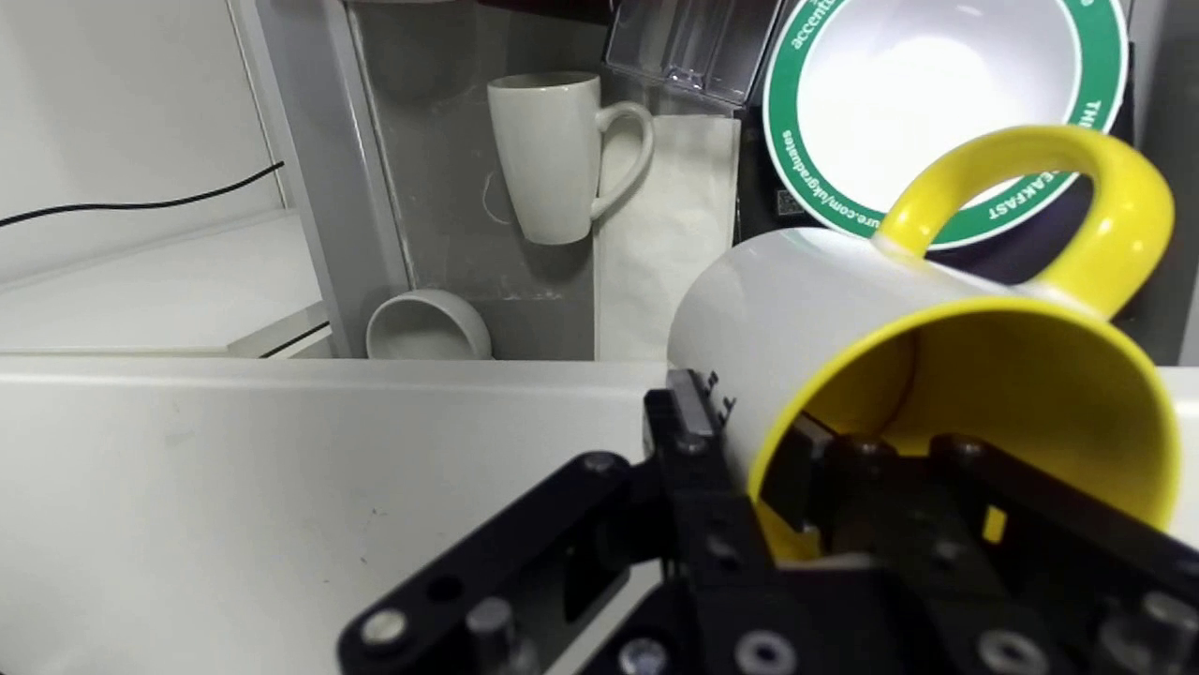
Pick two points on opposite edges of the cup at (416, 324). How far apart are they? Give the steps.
Real span ≈ 9.2 cm
Edge pixels: (368, 324), (485, 324)
Apparent span = 485 − 368 = 117 px
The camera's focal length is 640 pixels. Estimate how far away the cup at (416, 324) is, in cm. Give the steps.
Distance from the camera = focal length × real span ÷ apparent span = 640 × 9.2 ÷ 117 = 50.3 cm
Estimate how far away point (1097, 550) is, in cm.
9.5
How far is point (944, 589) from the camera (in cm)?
8.2
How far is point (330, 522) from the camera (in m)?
0.38
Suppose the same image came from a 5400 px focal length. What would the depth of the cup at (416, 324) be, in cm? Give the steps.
Distance from the camera = focal length × real span ÷ apparent span = 5400 × 9.2 ÷ 117 = 424.6 cm
